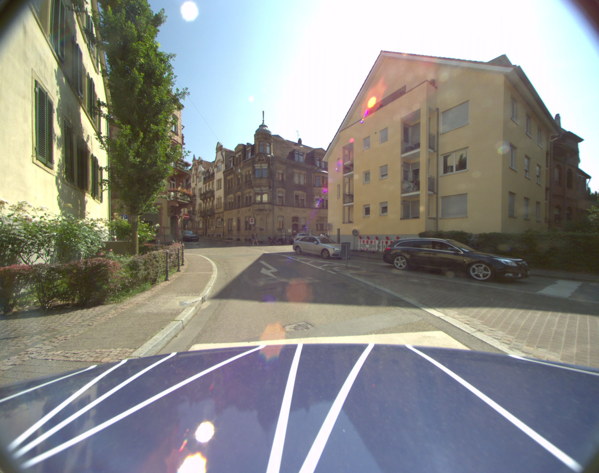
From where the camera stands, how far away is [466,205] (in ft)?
41.6

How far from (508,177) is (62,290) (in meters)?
18.5

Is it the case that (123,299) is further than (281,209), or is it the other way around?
(281,209)

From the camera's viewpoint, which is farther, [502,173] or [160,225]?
[160,225]

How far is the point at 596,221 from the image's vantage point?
12.3 meters

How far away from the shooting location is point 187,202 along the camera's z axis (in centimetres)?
2363

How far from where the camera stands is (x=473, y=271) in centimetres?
710

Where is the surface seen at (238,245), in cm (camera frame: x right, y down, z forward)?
(-741, 83, 2489)

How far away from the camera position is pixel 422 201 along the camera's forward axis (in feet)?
44.3

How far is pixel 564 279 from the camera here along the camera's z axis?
779 cm

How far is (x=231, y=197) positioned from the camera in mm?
34738

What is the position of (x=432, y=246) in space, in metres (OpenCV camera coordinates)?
(5.19, 0.31, 8.29)

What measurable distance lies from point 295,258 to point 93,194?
1056cm

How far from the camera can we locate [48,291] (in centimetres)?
366

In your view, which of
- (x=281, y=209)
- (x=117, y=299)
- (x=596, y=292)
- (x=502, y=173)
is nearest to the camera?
(x=117, y=299)

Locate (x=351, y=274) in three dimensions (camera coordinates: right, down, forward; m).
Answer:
(2.00, 1.41, 8.29)

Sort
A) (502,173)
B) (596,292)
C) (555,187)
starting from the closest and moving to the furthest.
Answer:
(596,292), (502,173), (555,187)

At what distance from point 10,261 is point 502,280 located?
12.1 meters

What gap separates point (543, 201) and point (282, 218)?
2594 centimetres

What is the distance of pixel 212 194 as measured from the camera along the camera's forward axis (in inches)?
1551

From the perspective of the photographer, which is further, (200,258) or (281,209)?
(281,209)

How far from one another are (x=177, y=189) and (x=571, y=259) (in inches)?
1097

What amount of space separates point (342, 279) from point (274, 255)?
8745mm
